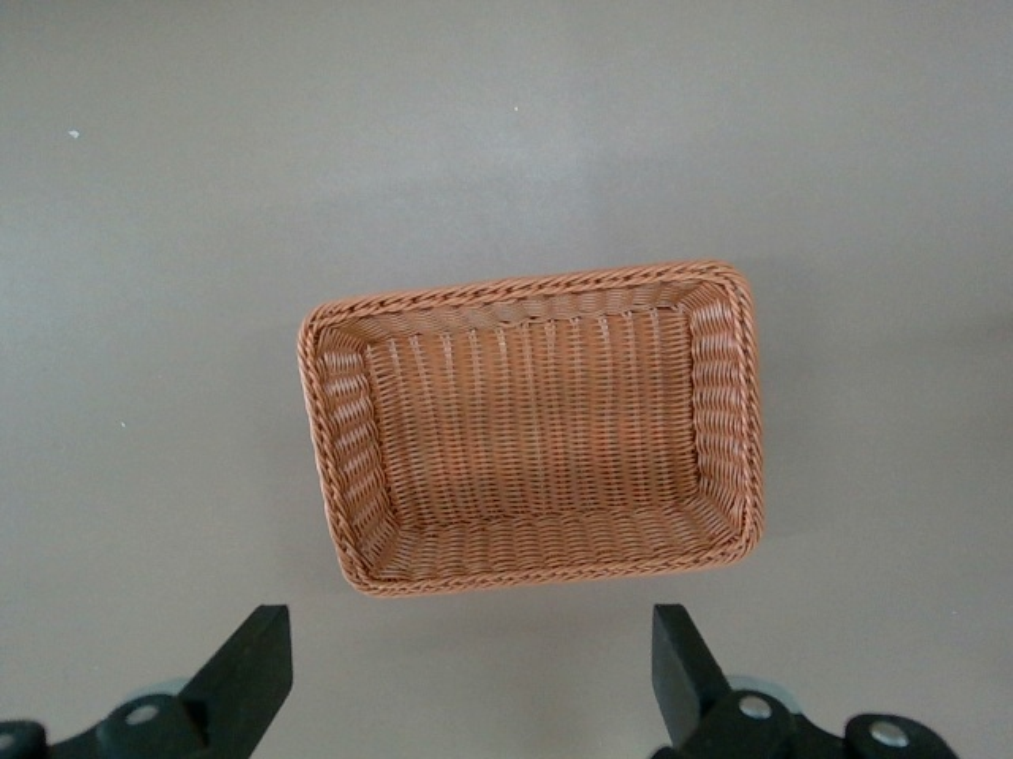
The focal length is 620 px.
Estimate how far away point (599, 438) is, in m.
0.528
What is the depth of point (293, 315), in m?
0.518
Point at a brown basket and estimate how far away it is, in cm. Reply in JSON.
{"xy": [540, 427], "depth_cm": 52.8}
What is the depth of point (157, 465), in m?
0.544
